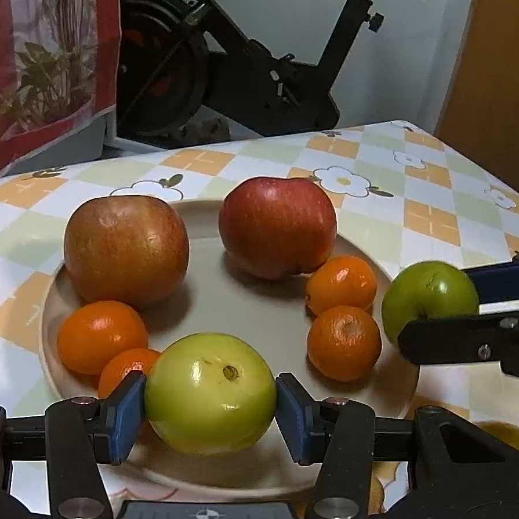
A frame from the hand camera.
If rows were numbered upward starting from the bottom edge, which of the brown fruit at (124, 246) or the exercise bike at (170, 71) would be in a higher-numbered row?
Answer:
The exercise bike
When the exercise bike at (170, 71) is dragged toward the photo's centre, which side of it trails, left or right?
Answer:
Left
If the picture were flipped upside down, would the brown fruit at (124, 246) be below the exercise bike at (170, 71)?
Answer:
No
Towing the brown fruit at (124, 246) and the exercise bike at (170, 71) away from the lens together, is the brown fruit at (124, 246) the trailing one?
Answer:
Yes
